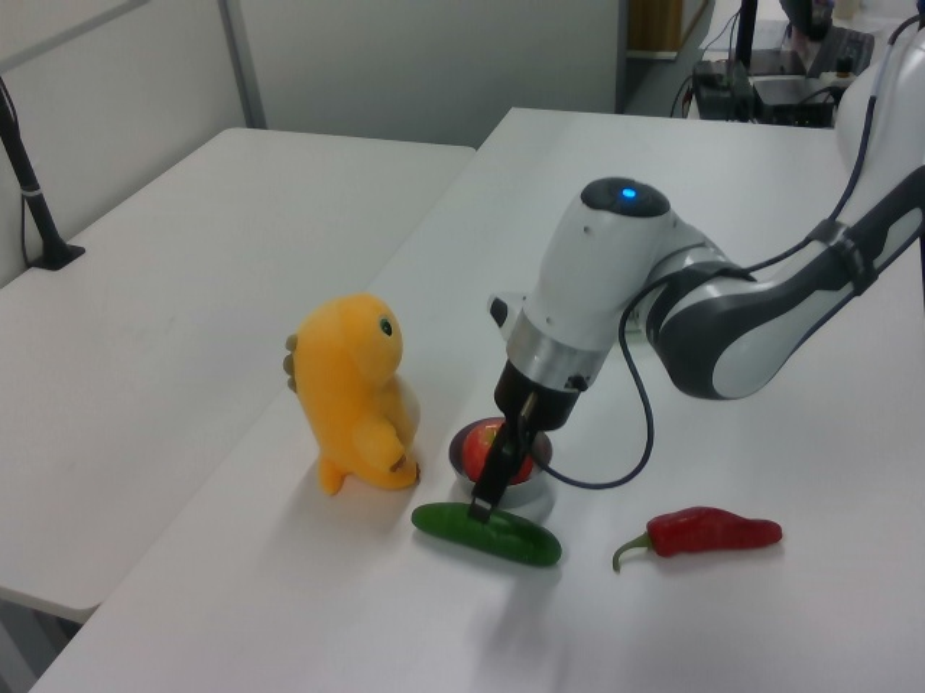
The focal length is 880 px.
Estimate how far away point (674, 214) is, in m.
0.716
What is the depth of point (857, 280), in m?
0.693
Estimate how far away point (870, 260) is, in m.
0.685
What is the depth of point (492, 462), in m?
0.787
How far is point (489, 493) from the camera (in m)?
0.811
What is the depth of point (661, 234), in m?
0.699
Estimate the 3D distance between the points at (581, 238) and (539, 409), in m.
0.168
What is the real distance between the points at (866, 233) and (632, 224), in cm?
17.7
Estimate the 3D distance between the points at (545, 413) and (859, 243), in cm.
29.1
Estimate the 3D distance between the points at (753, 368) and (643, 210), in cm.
15.0
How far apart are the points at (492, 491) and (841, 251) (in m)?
0.364
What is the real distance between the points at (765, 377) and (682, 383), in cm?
6.3
